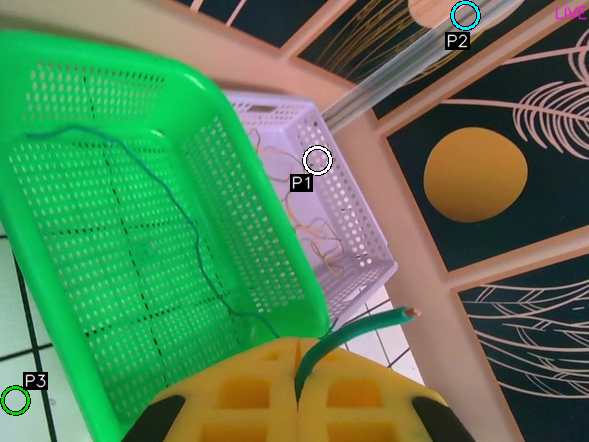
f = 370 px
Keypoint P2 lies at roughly 64 centimetres from the camera.
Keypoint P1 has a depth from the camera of 68 centimetres.
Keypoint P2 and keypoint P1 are 37 centimetres apart.
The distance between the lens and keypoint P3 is 27 centimetres.
